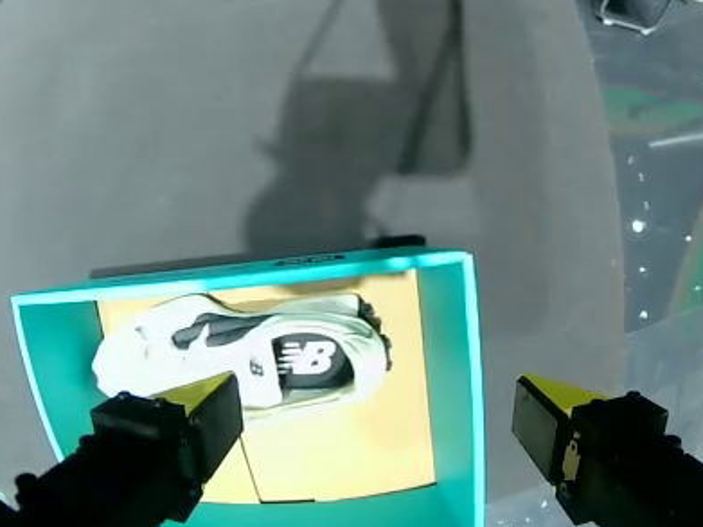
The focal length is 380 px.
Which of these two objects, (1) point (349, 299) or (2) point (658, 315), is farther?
(2) point (658, 315)

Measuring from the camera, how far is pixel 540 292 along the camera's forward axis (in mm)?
399

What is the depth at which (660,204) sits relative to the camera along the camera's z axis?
1236mm

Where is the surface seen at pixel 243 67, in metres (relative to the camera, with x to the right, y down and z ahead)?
(-0.121, -0.206, 0.359)

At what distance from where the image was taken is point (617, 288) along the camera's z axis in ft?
1.34

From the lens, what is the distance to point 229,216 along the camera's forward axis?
0.37m

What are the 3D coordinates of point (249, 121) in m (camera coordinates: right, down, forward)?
(-0.108, -0.144, 0.364)

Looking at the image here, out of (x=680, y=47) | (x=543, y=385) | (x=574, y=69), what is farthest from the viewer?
(x=680, y=47)

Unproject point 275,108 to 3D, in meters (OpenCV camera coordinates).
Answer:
(-0.081, -0.157, 0.365)

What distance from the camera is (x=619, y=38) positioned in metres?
1.16

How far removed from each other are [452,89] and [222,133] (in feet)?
0.82

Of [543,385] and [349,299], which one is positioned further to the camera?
[349,299]

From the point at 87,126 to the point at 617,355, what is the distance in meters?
0.73

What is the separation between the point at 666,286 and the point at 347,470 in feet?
5.45

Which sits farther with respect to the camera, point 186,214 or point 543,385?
point 186,214

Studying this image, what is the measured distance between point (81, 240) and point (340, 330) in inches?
12.59

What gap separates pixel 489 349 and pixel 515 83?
0.31 meters

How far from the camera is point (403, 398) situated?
1.281ft

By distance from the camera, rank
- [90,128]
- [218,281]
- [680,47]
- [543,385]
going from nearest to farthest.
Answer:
[543,385] < [218,281] < [90,128] < [680,47]

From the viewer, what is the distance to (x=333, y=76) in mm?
367

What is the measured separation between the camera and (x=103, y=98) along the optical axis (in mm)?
348

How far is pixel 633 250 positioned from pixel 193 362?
1.59 metres

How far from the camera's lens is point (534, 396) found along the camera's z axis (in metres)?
0.10
